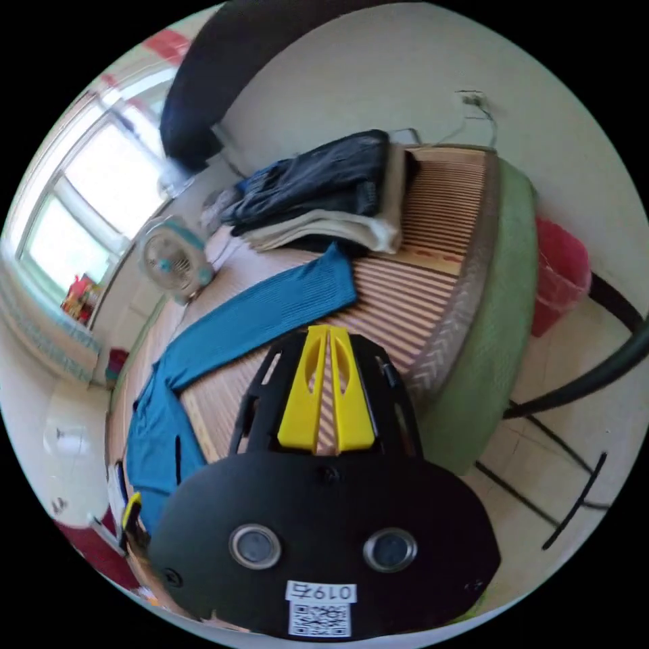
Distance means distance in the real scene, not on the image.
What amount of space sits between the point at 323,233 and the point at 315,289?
10.4cm

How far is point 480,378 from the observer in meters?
0.169

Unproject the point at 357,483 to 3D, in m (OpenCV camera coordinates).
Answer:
(0.009, 0.043, 0.042)

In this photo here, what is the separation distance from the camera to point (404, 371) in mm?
192

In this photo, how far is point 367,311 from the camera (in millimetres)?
250

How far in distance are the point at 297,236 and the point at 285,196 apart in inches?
3.74

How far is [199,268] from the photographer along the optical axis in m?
0.605

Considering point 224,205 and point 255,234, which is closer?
point 255,234

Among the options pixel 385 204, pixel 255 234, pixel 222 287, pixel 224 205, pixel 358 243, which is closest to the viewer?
pixel 385 204

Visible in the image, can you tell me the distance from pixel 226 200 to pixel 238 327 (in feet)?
4.697

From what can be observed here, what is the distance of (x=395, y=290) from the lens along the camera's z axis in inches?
9.69

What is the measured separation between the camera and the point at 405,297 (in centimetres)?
23.4

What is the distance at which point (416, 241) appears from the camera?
0.268m

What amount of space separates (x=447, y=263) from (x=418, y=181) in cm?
28.6

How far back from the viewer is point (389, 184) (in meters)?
0.244

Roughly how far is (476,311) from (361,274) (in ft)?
0.572

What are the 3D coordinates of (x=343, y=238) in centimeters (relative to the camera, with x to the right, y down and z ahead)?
(2.7, -14.7, 29.3)

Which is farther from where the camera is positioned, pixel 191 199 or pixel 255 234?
pixel 191 199

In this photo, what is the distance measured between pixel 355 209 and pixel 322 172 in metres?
0.099

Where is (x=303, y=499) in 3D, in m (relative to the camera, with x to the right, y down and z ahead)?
(-0.006, 0.045, 0.038)

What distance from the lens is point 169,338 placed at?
648 mm

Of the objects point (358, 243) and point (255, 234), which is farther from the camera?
point (255, 234)

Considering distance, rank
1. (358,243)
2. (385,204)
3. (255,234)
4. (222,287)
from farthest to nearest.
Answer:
(222,287) > (255,234) > (358,243) > (385,204)
